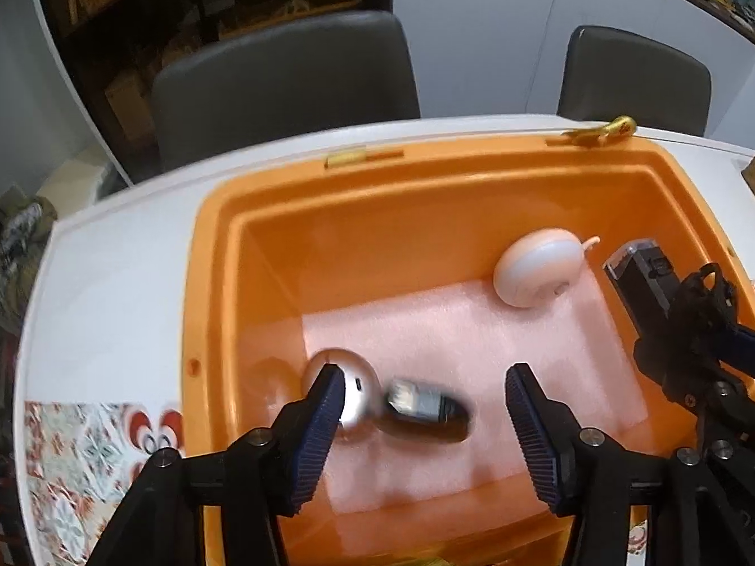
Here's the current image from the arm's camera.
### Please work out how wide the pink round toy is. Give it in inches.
2.7 inches

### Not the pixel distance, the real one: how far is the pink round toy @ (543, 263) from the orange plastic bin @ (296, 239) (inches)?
6.1 inches

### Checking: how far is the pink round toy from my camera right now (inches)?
8.6 inches

